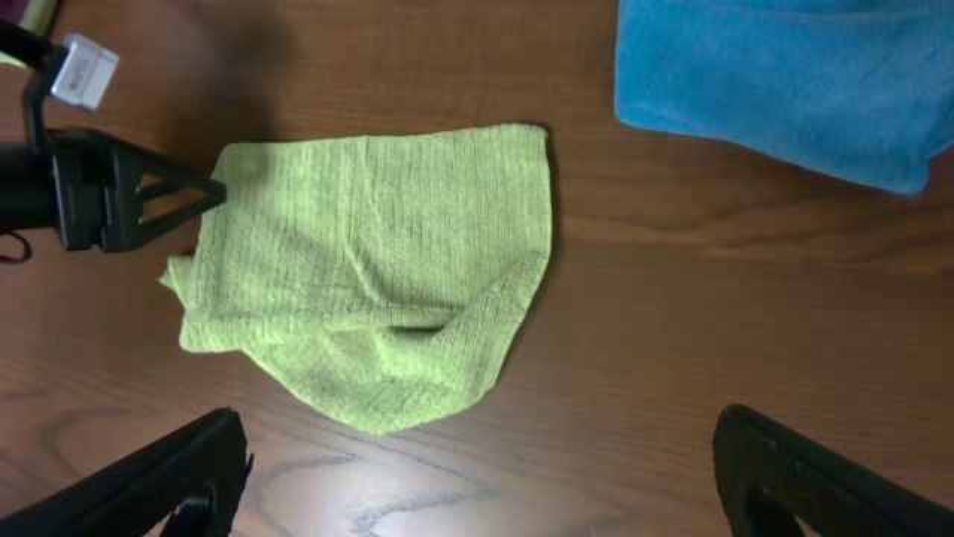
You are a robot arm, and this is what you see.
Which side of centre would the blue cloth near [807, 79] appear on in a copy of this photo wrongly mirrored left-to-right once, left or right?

Left.

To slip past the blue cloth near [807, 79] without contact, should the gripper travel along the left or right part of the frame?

Left.

